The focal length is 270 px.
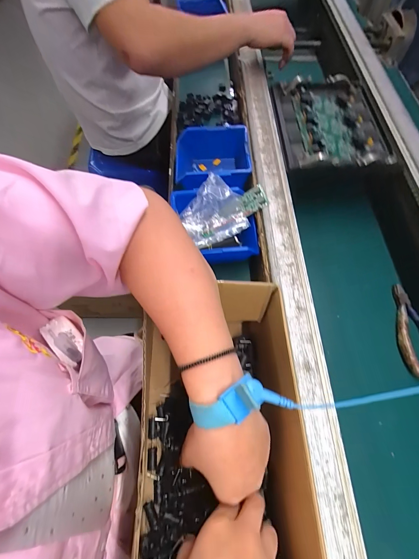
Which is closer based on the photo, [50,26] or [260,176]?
[260,176]

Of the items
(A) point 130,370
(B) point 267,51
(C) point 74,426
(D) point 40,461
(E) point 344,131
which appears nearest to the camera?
(D) point 40,461

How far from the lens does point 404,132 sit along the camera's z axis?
491 mm

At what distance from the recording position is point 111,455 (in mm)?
288

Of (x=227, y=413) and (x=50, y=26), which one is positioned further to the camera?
(x=50, y=26)

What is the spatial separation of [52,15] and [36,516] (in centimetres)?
76.5

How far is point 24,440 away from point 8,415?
0.065 ft

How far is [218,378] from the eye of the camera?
0.700ft

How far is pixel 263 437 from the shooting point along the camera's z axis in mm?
235

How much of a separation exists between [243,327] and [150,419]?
0.552ft

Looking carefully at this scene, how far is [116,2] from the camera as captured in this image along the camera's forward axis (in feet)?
1.38

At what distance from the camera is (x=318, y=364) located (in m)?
0.32

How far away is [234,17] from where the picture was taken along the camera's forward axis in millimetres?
504

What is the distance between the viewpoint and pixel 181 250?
24.3cm

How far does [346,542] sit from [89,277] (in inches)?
13.14

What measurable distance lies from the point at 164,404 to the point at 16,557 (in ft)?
0.66

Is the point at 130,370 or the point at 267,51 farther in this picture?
the point at 267,51

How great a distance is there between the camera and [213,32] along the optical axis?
0.52 m

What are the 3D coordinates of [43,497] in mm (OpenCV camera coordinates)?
(-107, 140, 174)

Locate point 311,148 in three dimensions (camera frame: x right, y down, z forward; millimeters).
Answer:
(179, -229, 474)

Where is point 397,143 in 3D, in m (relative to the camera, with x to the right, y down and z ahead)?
(0.345, -0.250, 0.495)

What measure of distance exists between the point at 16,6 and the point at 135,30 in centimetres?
230.6

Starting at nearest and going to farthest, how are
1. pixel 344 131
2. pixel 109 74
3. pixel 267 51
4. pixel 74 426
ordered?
pixel 74 426 < pixel 344 131 < pixel 109 74 < pixel 267 51
